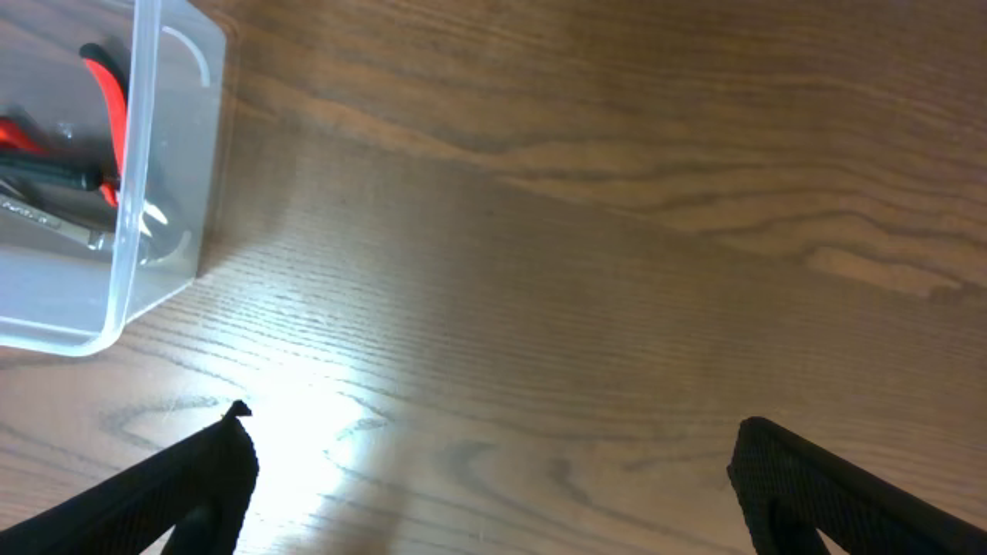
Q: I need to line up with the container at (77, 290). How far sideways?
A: From here, 26.6 centimeters to the left.
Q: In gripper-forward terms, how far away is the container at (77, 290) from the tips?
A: It's 21.2 centimeters.
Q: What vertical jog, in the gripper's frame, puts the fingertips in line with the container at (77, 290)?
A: Go 7.0 centimeters down.
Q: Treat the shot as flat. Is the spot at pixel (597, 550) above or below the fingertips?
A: The spot at pixel (597, 550) appears below the fingertips in the shot.
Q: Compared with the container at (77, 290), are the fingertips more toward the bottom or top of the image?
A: The fingertips are closer to the bottom edge than the container at (77, 290).
